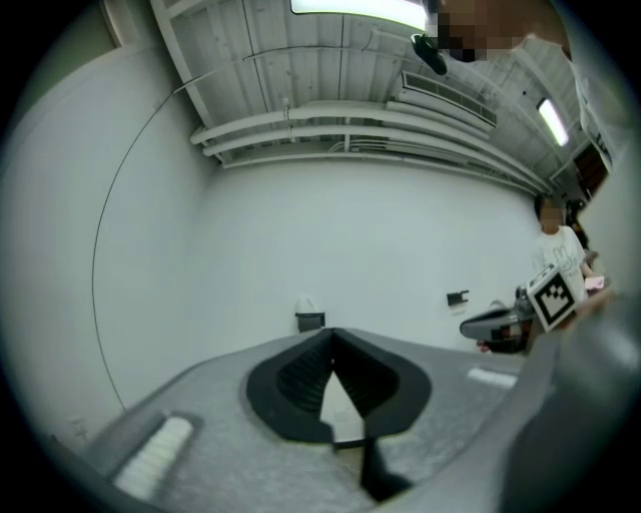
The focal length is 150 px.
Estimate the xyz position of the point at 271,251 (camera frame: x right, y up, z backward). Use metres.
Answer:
(-0.446, 0.026, -1.215)

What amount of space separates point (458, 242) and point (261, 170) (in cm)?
230.0

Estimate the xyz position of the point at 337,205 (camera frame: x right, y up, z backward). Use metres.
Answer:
(0.108, 0.464, -1.379)

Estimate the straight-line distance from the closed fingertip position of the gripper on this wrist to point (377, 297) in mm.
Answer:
1100

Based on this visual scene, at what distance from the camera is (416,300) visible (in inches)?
42.96

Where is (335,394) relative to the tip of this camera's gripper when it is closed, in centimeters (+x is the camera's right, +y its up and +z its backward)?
(5.5, -87.5, -68.4)

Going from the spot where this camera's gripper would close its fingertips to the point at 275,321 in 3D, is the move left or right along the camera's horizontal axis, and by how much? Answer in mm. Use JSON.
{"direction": "left", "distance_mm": 373}

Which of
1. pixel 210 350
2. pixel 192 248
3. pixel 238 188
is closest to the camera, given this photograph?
pixel 210 350

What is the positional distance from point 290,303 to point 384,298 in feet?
2.328

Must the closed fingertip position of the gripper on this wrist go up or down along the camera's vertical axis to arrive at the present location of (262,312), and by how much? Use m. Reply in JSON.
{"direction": "down", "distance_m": 0.377}

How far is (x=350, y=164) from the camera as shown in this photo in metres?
1.586

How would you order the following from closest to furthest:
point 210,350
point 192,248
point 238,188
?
point 210,350, point 192,248, point 238,188

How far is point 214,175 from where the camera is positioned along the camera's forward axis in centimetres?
156.2

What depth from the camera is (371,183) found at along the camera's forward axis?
4.866 ft

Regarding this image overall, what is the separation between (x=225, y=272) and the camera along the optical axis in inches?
45.08

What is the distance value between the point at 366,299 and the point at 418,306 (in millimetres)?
447

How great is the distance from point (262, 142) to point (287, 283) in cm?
182.8

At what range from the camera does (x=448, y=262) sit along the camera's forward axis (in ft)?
3.922

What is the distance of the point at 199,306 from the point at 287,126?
1.945m

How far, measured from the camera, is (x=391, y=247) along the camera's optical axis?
4.056 feet

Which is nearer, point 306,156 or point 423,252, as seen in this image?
point 423,252

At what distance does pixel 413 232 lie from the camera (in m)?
1.287

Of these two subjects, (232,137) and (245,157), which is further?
(245,157)

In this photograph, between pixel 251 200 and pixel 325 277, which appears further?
pixel 251 200

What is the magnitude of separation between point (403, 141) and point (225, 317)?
2.520 metres

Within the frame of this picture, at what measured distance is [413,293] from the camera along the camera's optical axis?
3.641ft

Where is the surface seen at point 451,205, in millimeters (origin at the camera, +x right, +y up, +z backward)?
(1463, 575, -1417)
